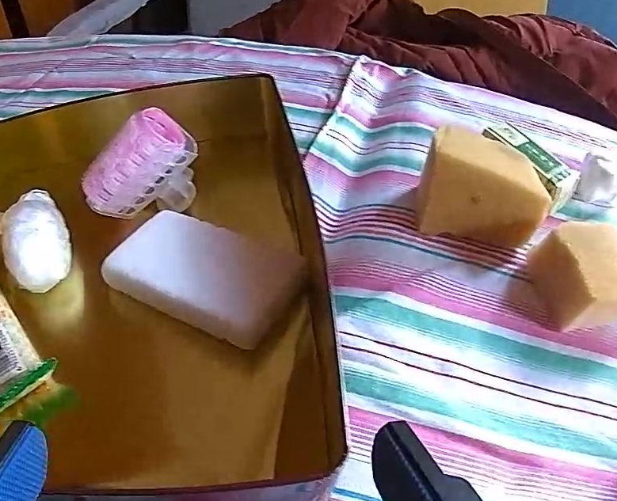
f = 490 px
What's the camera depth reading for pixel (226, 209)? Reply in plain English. Roughly 302 mm.
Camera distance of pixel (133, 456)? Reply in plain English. The depth is 189 mm.
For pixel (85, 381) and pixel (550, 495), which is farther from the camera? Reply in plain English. Pixel (85, 381).
